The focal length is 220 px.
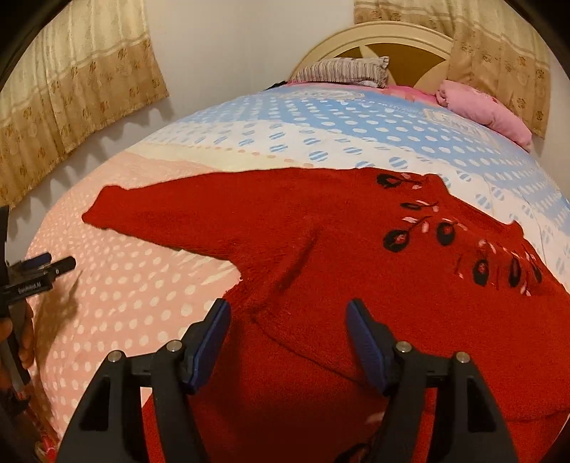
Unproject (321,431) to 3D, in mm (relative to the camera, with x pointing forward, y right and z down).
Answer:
(83, 18, 98)

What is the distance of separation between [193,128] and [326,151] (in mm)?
425

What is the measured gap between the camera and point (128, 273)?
0.581ft

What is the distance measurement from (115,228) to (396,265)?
0.33 metres

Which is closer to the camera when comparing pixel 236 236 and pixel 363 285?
pixel 363 285

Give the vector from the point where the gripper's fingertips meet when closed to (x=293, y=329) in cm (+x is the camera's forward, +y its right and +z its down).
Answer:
(-0.6, 0.3, 1.3)

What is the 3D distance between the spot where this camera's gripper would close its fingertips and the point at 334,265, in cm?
4.6

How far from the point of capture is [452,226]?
0.16m

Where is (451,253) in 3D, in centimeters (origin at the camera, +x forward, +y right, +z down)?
(14.9, 14.2, 0.7)

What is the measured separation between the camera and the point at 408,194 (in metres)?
0.21

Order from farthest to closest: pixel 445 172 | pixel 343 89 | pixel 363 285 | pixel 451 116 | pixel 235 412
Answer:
pixel 343 89
pixel 451 116
pixel 445 172
pixel 363 285
pixel 235 412

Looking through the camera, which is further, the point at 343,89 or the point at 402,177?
the point at 343,89

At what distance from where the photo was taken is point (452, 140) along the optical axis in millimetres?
366

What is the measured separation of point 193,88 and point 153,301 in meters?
1.84

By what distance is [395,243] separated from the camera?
165mm

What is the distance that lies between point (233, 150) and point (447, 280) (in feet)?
1.16

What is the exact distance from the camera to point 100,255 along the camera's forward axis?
0.653 feet

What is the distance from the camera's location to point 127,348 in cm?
12.3

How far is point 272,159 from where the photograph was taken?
0.30m

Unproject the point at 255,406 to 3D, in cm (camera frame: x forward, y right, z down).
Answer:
(9.5, -1.7, 8.8)

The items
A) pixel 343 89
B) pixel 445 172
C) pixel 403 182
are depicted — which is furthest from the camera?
pixel 343 89

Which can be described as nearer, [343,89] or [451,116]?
[451,116]

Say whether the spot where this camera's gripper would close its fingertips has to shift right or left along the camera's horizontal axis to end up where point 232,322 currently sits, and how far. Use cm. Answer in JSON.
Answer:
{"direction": "left", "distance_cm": 3.6}

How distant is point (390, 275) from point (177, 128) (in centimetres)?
71.6

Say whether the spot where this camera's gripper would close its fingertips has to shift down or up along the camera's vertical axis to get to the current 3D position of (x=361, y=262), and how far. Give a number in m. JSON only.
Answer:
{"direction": "up", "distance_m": 0.024}

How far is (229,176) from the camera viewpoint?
10.56 inches

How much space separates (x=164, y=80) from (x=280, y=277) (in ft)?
5.84
